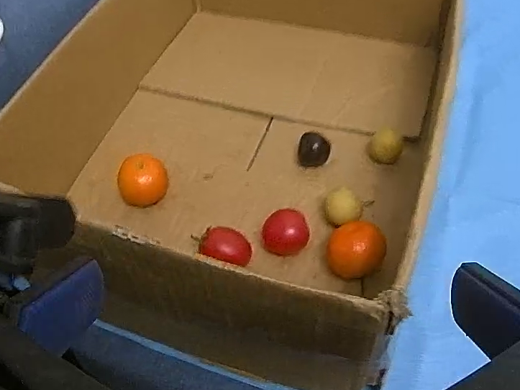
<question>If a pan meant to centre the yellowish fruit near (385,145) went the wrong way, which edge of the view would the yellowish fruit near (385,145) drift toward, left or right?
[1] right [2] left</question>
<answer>1</answer>
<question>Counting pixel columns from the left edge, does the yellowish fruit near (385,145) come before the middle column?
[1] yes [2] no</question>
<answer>2</answer>
